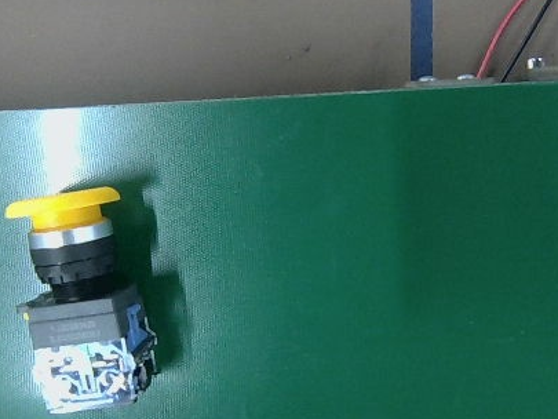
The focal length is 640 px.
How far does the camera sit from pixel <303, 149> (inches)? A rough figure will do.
10 in.

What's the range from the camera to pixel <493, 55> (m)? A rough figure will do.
0.31 m.

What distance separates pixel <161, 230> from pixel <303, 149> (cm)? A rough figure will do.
6 cm.

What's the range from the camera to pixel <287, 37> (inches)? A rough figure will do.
12 in.

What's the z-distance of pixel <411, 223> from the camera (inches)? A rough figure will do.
10 in.

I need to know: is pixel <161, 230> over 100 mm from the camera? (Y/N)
Y.

